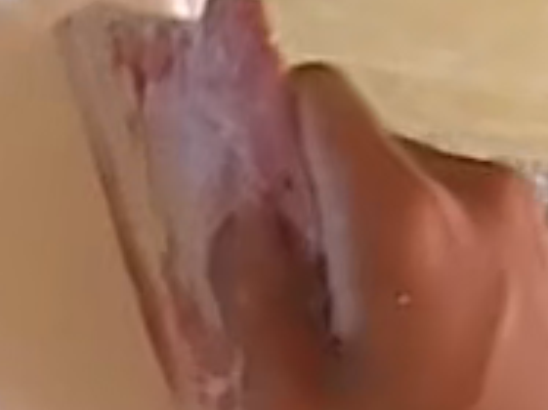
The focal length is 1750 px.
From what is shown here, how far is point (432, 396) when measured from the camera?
1.159ft

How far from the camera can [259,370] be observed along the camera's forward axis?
0.369 meters

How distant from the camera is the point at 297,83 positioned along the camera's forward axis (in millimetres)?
389

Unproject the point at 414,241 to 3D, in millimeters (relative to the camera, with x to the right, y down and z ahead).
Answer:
(29, 7, 356)

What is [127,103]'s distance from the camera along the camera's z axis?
442 mm

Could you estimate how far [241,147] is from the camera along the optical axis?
1.334 ft

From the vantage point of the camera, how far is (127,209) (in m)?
0.454

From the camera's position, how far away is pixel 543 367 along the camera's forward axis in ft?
1.176

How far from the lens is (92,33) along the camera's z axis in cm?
44.8

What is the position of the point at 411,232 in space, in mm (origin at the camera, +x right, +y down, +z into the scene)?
(28, 6, 356)

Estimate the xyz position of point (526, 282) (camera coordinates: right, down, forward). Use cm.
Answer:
(5.3, 1.6, 36.7)

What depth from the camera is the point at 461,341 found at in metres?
0.354
